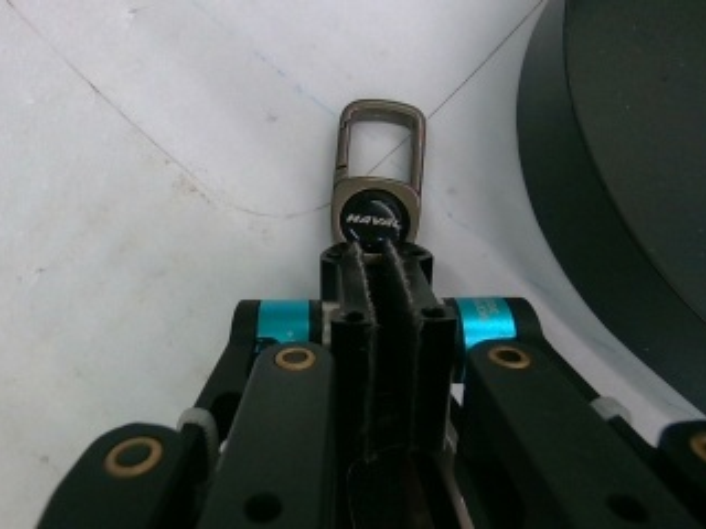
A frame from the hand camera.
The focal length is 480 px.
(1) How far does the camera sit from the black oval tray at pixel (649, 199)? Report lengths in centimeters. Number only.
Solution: 12.1
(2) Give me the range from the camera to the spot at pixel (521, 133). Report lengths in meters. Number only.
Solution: 0.121
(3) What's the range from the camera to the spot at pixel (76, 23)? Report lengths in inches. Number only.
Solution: 5.1
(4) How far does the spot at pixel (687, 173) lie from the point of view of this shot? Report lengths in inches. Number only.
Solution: 4.8
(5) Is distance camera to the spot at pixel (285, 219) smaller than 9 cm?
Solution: No.
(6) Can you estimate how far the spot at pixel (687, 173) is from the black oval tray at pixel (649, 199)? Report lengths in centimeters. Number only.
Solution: 1.2
